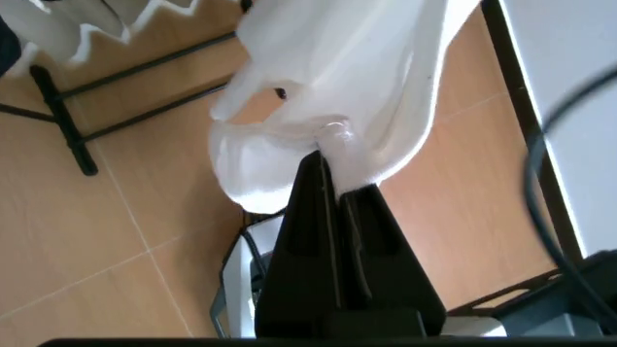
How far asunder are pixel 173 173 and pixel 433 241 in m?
1.12

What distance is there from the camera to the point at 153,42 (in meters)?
1.17

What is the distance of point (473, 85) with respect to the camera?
4.749 ft

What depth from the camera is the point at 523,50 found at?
53.91 inches

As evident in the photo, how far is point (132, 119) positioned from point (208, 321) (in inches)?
31.86

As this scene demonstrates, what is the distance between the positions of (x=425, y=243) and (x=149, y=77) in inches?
51.46

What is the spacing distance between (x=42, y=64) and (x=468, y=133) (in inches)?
67.12

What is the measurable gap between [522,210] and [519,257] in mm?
220

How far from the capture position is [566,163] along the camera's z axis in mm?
1375

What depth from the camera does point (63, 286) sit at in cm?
111.5

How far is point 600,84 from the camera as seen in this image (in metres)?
1.14

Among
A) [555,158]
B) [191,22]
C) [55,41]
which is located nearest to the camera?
[55,41]

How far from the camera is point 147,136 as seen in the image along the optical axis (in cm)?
116.9

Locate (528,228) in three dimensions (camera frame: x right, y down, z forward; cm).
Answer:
(103.7, 26.2, 149.6)

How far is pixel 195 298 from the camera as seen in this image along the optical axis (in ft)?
3.94

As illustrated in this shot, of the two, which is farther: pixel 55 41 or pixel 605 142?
pixel 605 142

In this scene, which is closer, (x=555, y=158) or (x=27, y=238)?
(x=27, y=238)

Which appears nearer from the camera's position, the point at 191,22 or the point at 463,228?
the point at 191,22

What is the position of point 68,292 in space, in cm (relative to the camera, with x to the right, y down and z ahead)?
(-85.5, 42.3, 111.7)

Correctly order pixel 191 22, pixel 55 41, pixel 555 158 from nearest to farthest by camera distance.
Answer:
1. pixel 55 41
2. pixel 191 22
3. pixel 555 158

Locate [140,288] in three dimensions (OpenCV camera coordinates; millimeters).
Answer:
(-621, 424, 1164)

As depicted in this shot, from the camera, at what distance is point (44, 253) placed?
1104 millimetres

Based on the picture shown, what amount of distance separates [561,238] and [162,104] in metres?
1.89
